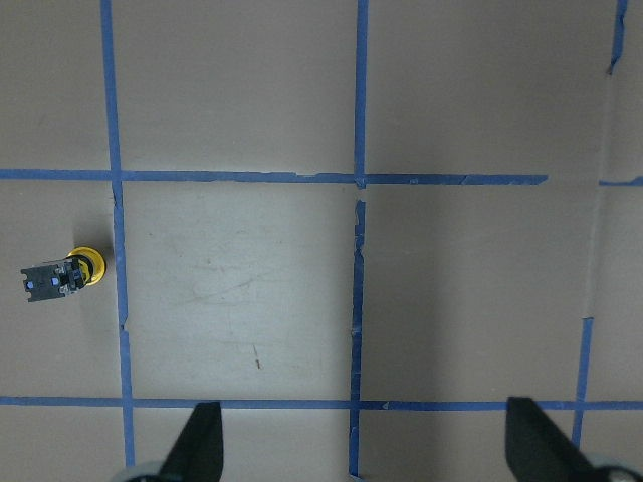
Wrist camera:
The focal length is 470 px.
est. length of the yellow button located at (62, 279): 8 cm
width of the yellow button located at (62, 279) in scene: 3 cm
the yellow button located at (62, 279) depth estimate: 40 cm
